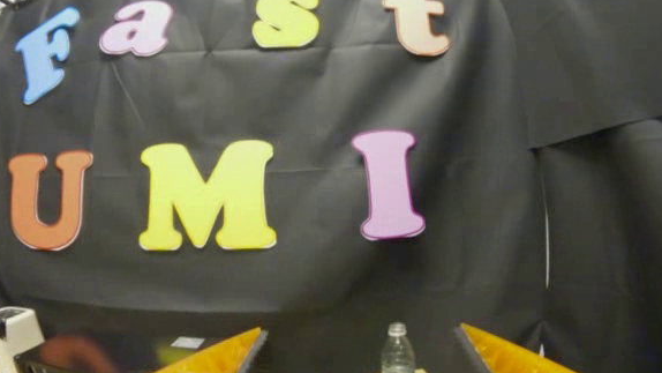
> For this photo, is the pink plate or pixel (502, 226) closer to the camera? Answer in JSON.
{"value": null}
> What's the camera's distance to the bottle? Report lengths in mm. Roughly is fine. Answer in JSON.
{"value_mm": 554}
> Please report the distance between the lens and pixel (395, 217). Report lengths in mm. Roughly is fine. Answer in JSON.
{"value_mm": 872}
